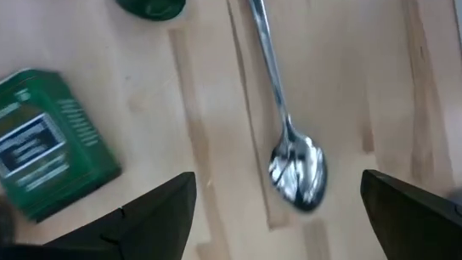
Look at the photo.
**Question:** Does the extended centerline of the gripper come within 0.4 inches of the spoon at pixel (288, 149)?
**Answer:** no

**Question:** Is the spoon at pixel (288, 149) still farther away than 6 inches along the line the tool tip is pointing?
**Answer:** no

